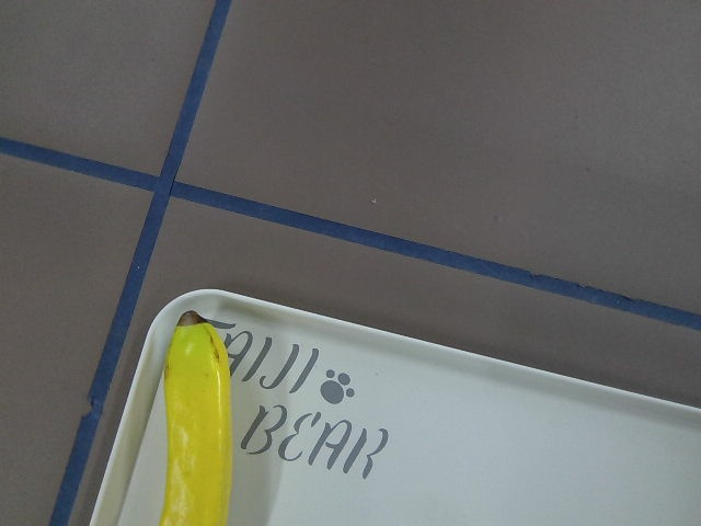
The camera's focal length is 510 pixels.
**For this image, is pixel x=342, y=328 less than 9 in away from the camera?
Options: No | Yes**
No

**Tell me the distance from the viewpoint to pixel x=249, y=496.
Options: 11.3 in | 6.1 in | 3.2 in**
11.3 in

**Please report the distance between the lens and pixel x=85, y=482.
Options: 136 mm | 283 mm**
283 mm

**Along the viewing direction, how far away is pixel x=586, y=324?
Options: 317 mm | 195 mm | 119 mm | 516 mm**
317 mm

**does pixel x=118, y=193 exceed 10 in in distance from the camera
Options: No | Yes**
Yes

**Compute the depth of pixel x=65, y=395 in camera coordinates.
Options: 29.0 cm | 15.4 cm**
29.0 cm

